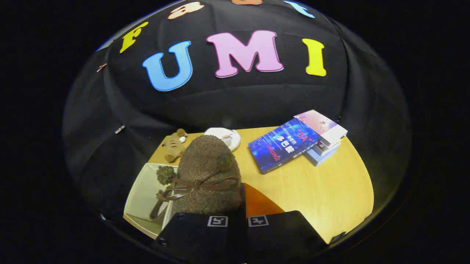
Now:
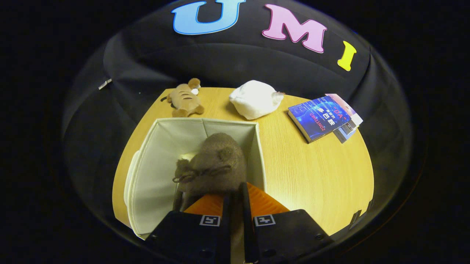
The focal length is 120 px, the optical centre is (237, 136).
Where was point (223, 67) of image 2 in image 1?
[200, 115]
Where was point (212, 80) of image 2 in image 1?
[197, 126]
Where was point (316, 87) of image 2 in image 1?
[291, 108]
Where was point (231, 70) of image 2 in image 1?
[207, 116]
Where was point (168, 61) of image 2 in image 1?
[162, 114]
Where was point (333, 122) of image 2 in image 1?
[292, 149]
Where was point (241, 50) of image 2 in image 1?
[208, 98]
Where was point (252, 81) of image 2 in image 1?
[210, 129]
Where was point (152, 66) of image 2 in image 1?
[152, 117]
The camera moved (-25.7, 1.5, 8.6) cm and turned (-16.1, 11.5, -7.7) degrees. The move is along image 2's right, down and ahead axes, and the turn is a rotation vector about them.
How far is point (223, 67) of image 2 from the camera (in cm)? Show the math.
Match in image 1: (200, 115)
Lens distortion: too large to triangulate
Depth: about 49.9 cm
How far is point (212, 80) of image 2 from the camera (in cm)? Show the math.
Match in image 1: (197, 126)
Lens distortion: too large to triangulate
Depth: about 56.6 cm
